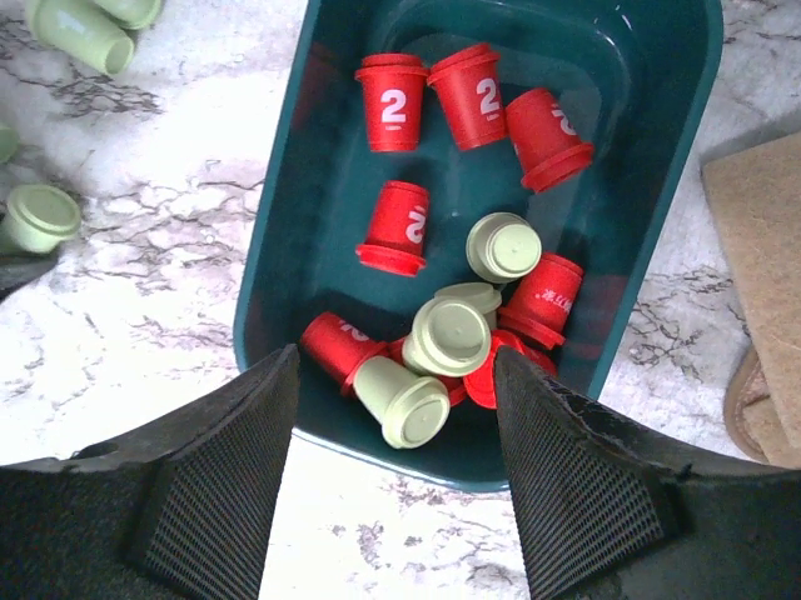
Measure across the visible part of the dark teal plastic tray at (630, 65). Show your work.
Actual size ≈ 16.7 cm
Edges: (269, 168), (669, 199)
Size in the image = √((669 − 269)² + (199 − 168)²) = 401 px
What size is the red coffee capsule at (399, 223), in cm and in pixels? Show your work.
Actual size ≈ 4.5 cm
Edges: (387, 271), (409, 184)
Size in the image = √((409 − 387)² + (271 − 184)²) = 90 px
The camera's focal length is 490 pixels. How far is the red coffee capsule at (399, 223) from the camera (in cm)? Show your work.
Depth = focal length × actual size ÷ size in the image = 490 × 4.5 ÷ 90 = 24.5 cm
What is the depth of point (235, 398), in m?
0.101
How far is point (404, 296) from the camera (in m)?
0.276
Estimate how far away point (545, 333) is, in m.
0.233
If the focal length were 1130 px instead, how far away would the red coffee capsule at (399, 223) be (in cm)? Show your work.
Depth = focal length × actual size ÷ size in the image = 1130 × 4.5 ÷ 90 = 56.5 cm
